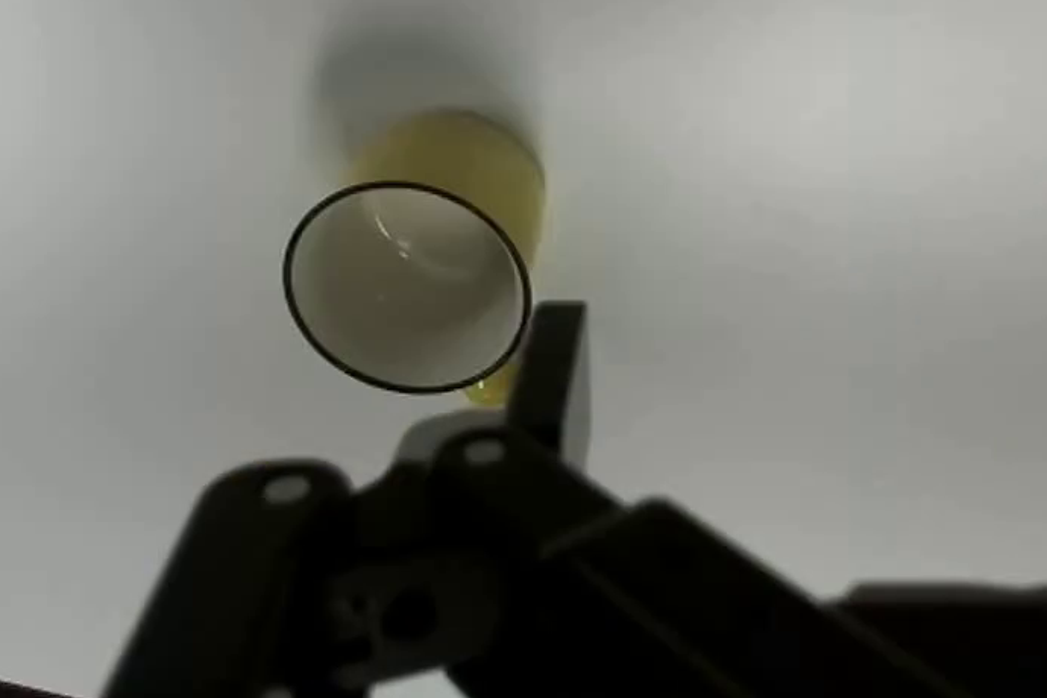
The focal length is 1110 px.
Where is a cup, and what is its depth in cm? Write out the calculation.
Location: (411, 249)
Edge pixels: (391, 390), (434, 111)
Size in the image = √((434 - 391)² + (390 - 111)²) = 282 px
Real size ≈ 11.7 cm
Distance from the camera = focal length · real size / size in the image = 1110 · 11.7 / 282 = 46.1 cm
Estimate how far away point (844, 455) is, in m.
0.574
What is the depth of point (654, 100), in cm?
47.7
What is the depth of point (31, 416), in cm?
57.4
